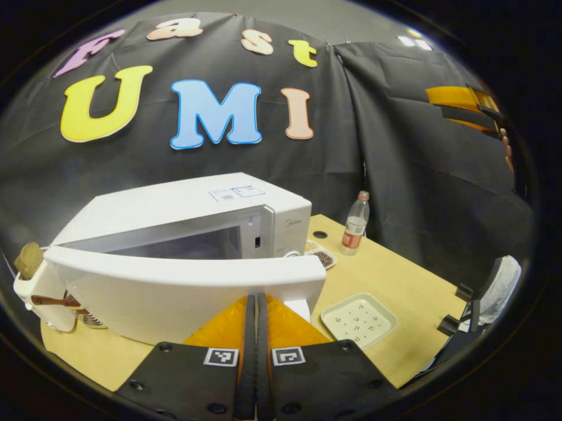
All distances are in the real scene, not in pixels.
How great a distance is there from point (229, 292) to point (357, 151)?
99.7 centimetres

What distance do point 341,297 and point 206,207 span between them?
15.92 inches

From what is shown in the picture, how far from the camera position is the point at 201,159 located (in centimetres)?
59.5

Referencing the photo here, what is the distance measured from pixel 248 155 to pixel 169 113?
0.356 meters

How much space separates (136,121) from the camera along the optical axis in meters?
0.394

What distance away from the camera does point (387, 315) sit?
0.333 meters

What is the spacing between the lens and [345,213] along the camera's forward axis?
1021mm

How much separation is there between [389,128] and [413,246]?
2.432ft

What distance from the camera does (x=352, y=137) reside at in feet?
2.858

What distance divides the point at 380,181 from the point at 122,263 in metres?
0.980

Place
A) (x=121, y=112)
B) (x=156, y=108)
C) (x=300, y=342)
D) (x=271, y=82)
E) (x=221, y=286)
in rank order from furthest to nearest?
(x=271, y=82) > (x=156, y=108) > (x=121, y=112) > (x=221, y=286) > (x=300, y=342)

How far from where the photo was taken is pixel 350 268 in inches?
20.84

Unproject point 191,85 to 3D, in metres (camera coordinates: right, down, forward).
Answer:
(-0.289, -0.505, 0.458)

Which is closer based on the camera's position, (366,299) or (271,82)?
(366,299)

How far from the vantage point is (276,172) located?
31.32 inches

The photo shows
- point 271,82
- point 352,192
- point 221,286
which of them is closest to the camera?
point 221,286

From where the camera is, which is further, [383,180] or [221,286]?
[383,180]

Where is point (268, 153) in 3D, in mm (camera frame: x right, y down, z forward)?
(-45, -273, 753)

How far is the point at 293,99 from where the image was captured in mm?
717

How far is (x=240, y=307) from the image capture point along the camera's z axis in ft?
0.368

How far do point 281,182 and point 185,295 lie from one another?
73.7 cm

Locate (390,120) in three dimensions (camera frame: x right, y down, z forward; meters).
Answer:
(0.575, -0.510, 0.727)

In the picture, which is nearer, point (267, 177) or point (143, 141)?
point (143, 141)
